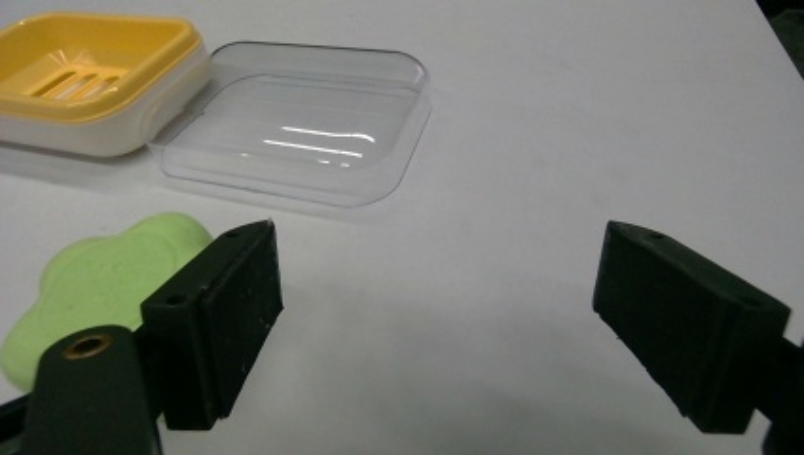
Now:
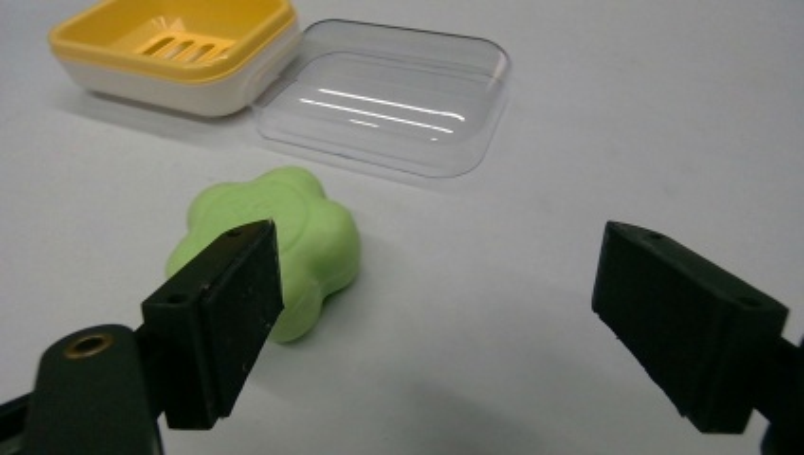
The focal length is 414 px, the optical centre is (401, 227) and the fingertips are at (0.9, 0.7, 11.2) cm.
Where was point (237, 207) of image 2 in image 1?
[94, 268]
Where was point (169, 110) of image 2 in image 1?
[65, 153]
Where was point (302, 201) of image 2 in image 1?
[171, 255]
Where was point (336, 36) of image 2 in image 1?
[249, 60]
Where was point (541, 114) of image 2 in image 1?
[461, 127]
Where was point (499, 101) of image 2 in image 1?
[416, 116]
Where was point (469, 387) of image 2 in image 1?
out of view
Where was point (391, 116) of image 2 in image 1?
[301, 144]
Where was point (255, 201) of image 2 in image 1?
[115, 260]
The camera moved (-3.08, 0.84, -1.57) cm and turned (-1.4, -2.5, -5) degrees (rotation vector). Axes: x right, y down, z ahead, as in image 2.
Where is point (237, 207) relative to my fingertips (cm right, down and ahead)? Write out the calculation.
In image 1: (94, 268)
Lens distortion: small
With the camera's turn undone = (94, 268) rotated by (1.4, 2.5, 5) degrees = (120, 231)
Disparity in x = 120 − 237 = -117 px
Pixels from centre = 120 − 401 = -281 px
Depth = (focal length × move right − pixels from centre × move ahead) ÷ disparity = (414 × (-3.08) − (-281) × (-1.57)) ÷ (-117) = (-1275.12 − 441.17) ÷ (-117) = -1716.29 ÷ (-117) = 14.7 cm
Right of the camera = (x − centre x) × depth ÷ focal length = (237 − 401) × 14.7 ÷ 414 = -5.8 cm
Down from the camera = (y − centre y) × depth ÷ focal length = (207 − 227) × 14.7 ÷ 414 = -0.7 cm
Offset = (right, down, depth) − fingertips = (-5.8, -0.7, 14.7) − (0.9, 0.7, 11.2) = (-6.7, -1.4, 3.5) cm
Between the fingers? no
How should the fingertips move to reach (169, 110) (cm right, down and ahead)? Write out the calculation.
In image 1: (65, 153)
Lens distortion: small
With the camera's turn undone = (65, 153) rotated by (1.4, 2.5, 5) degrees = (100, 118)
Disparity in x = 100 − 169 = -69 px
Pixels from centre = 100 − 401 = -301 px
Depth = (focal length × move right − pixels from centre × move ahead) ÷ disparity = (414 × (-3.08) − (-301) × (-1.57)) ÷ (-69) = (-1275.12 − 472.57) ÷ (-69) = -1747.69 ÷ (-69) = 25.3 cm
Right of the camera ≈ -14.3 cm
Down from the camera ≈ -7.2 cm
Offset = (right, down, depth) − fingertips = (-14.3, -7.2, 25.3) − (0.9, 0.7, 11.2) = (-15.2, -7.9, 14.1) cm
Between the fingers? no
